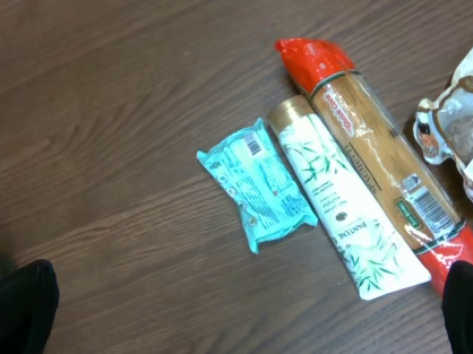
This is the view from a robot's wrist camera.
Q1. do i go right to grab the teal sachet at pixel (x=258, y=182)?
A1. Yes.

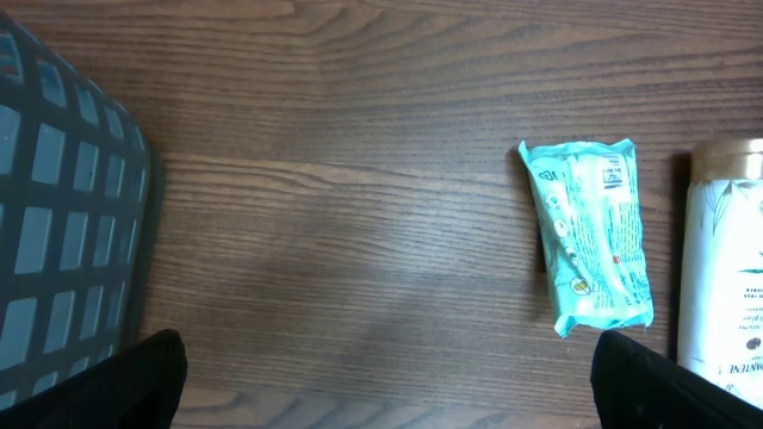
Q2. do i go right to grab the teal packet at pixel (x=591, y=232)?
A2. Yes.

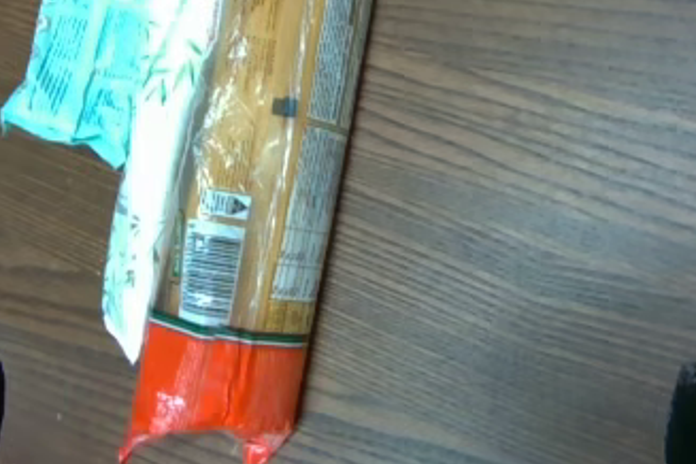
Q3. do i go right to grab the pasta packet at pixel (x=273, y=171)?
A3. No.

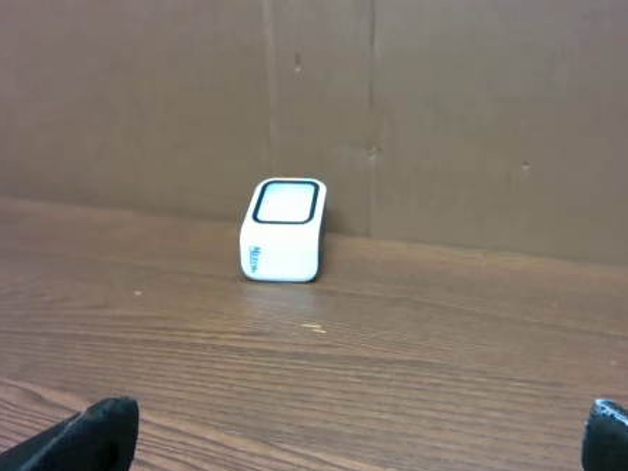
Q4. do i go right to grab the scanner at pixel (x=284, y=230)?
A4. No.

